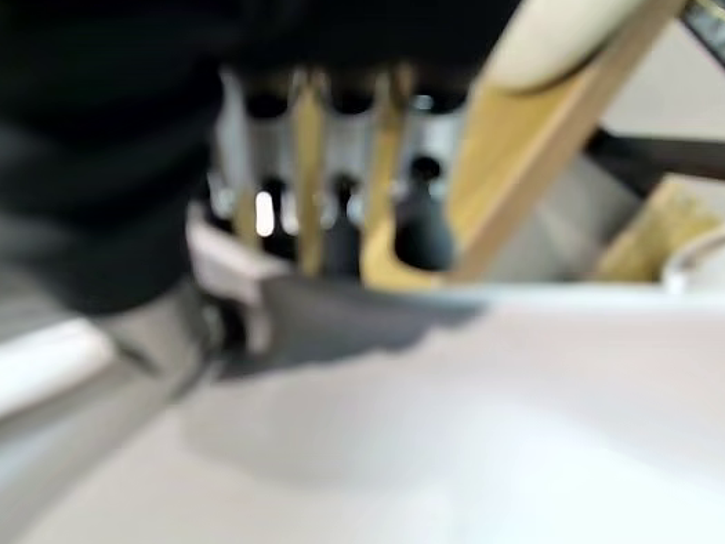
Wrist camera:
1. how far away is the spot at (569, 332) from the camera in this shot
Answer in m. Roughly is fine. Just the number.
0.10
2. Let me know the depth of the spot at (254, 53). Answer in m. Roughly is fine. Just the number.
0.08
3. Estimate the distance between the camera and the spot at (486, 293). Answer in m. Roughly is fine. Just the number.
0.11
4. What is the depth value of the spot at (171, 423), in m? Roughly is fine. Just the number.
0.10
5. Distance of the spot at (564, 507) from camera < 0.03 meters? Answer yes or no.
No.
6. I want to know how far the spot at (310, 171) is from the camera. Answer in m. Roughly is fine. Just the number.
0.11
